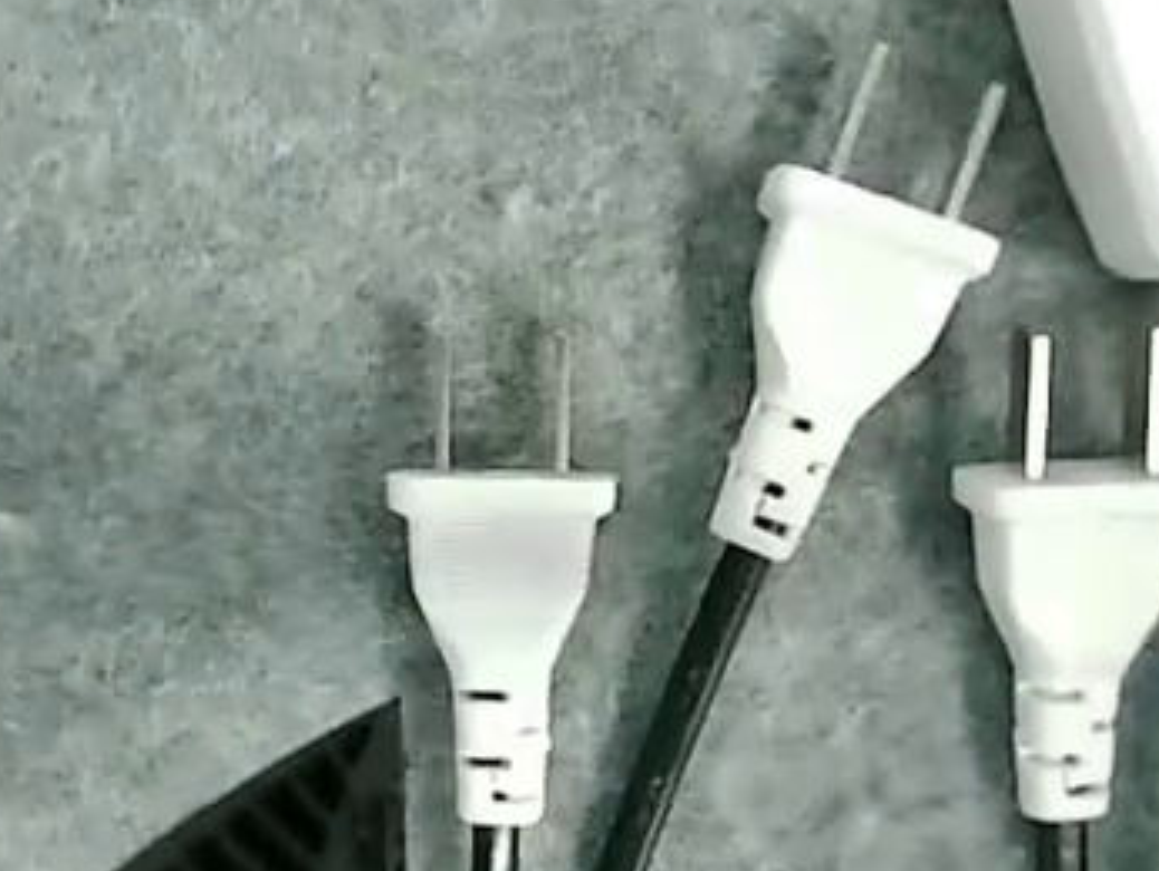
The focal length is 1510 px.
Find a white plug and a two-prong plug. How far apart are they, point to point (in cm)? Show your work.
White plug: pixel (862, 276), depth ~ 14.9 cm
Two-prong plug: pixel (1076, 534), depth ~ 15.2 cm
Gap in the image plane ~ 3.4 cm
Depth gap = 15.2 - 14.9 = 0.3 cm
Straight-line distance = sqrt(gap in the image plane**2 + depth gap**2) = sqrt(3.4**2 + 0.3**2) = 3.4 cm
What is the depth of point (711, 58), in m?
0.158
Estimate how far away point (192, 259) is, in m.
0.165
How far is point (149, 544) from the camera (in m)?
0.169
